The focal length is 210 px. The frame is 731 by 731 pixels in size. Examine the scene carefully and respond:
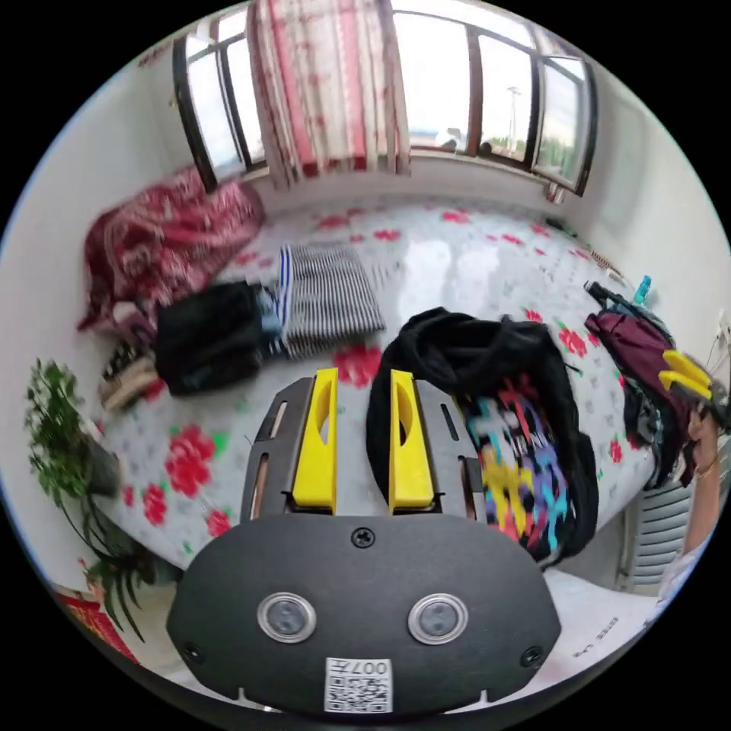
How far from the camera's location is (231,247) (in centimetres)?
92.5

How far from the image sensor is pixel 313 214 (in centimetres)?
118.7

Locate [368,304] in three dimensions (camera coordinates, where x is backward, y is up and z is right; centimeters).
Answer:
(-56.4, 18.0, -0.1)

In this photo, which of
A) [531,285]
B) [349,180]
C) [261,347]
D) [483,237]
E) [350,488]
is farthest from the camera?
[349,180]

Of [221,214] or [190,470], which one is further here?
[221,214]

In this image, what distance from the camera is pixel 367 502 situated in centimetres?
36.3

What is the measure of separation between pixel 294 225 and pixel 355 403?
124.4 cm

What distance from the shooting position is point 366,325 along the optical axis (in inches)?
20.38

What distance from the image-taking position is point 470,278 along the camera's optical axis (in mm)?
709

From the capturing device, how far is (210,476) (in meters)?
0.387

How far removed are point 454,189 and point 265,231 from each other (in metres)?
1.397

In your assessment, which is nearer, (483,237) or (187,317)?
(187,317)

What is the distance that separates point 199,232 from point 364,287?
3.036 ft

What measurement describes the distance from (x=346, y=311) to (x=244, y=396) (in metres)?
0.351

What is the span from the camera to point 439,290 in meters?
0.675

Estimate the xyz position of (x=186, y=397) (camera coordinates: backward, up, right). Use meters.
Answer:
(-0.499, -0.080, -0.545)

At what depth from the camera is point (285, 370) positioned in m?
0.535

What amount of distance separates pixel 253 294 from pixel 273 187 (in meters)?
1.284

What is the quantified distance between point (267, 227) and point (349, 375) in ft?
4.379

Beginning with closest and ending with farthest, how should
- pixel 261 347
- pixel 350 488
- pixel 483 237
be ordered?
pixel 350 488 < pixel 261 347 < pixel 483 237

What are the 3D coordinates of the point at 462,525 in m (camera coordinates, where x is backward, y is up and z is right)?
(-0.049, -0.045, 0.027)

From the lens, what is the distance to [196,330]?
0.417 meters

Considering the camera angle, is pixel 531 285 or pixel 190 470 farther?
pixel 531 285
